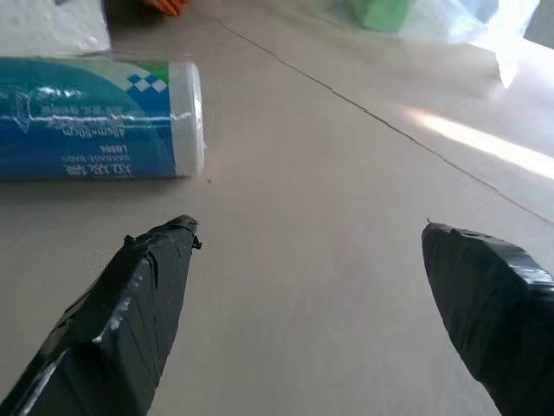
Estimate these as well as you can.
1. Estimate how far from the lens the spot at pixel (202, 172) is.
About 7.6 inches
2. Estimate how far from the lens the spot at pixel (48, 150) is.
About 6.5 inches
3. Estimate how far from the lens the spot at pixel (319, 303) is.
About 5.6 inches
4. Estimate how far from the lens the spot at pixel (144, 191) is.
About 7.0 inches
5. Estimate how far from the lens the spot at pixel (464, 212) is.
About 7.7 inches
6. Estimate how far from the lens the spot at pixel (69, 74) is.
About 6.6 inches
